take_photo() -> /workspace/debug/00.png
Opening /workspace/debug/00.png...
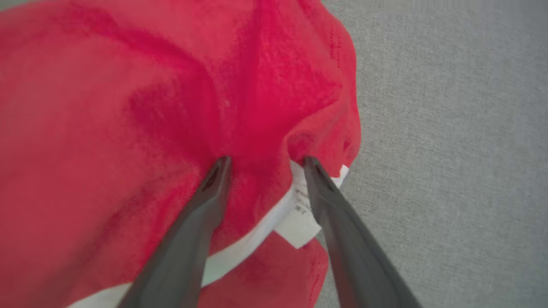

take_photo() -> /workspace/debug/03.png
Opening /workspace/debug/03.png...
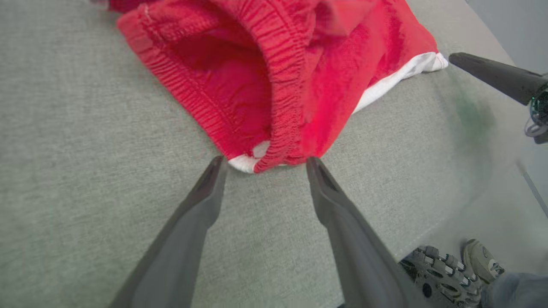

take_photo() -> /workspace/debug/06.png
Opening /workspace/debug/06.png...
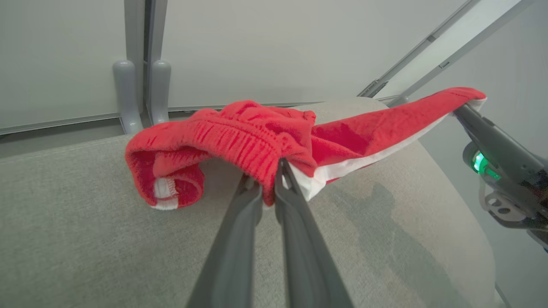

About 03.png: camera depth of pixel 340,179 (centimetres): 17
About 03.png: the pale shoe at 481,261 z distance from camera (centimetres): 61
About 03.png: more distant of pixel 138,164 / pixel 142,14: pixel 138,164
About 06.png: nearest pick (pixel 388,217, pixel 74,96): pixel 388,217
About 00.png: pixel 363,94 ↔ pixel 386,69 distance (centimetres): 3
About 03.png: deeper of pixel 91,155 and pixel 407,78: pixel 407,78
